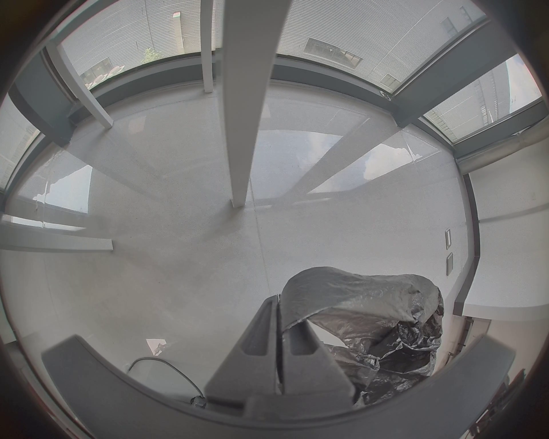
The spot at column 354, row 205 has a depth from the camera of 38.7 centimetres.
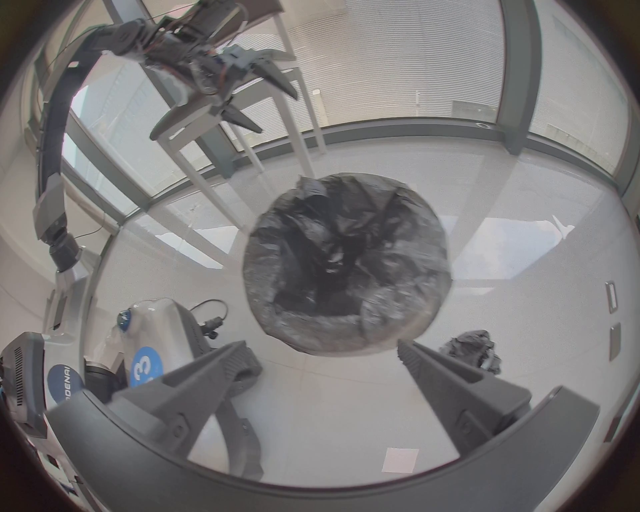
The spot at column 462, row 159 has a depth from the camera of 47.9 centimetres.
